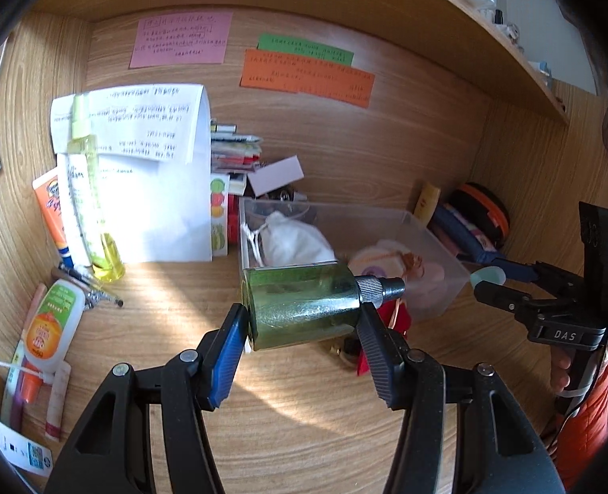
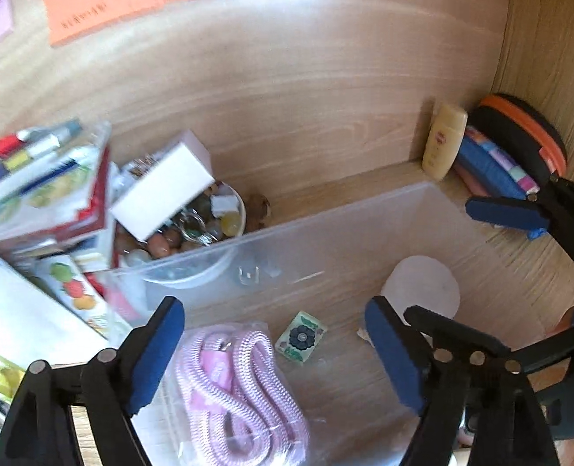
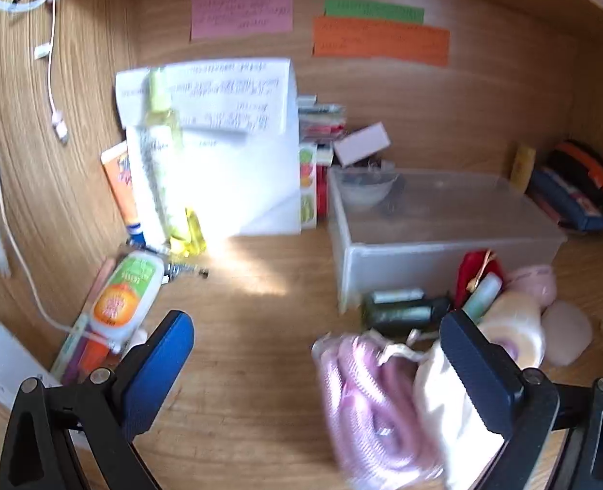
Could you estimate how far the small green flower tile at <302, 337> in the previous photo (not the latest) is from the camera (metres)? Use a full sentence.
The small green flower tile at <302, 337> in the previous photo (not the latest) appears at a camera distance of 0.186m.
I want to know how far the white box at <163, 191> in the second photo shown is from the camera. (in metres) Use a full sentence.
Looking through the camera, the white box at <163, 191> in the second photo shown is about 0.163m away.
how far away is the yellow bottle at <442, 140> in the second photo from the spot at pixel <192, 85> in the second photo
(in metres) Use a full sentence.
From the spot at pixel <192, 85> in the second photo to the yellow bottle at <442, 140> in the second photo it is 0.285m.
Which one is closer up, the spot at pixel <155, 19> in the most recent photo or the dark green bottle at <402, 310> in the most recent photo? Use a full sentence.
In the depth comparison of the spot at pixel <155, 19> in the most recent photo and the dark green bottle at <402, 310> in the most recent photo, the closer one is the dark green bottle at <402, 310> in the most recent photo.
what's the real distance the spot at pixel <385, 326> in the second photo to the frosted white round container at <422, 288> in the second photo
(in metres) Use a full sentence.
From the spot at pixel <385, 326> in the second photo to the frosted white round container at <422, 288> in the second photo it is 0.120m.
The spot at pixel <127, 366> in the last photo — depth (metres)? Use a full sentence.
Along the camera's viewing axis, the spot at pixel <127, 366> in the last photo is 0.070m out.
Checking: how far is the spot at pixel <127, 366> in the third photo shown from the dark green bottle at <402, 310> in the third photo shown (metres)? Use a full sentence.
The Euclidean distance from the spot at pixel <127, 366> in the third photo shown to the dark green bottle at <402, 310> in the third photo shown measures 0.205m.
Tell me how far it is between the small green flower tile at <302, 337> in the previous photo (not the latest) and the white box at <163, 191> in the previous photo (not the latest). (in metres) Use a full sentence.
The direct distance between the small green flower tile at <302, 337> in the previous photo (not the latest) and the white box at <163, 191> in the previous photo (not the latest) works out to 0.139m.
